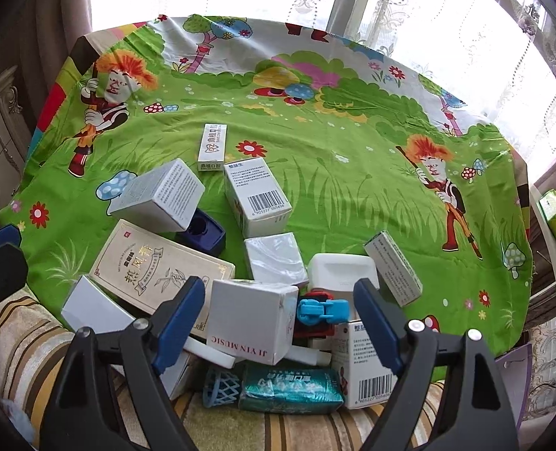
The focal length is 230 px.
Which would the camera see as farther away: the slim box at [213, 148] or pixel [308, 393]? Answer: The slim box at [213, 148].
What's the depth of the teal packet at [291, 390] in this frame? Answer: 0.117 metres.
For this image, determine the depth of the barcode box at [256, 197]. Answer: 0.184 metres.
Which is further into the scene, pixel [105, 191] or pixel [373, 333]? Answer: Pixel [105, 191].
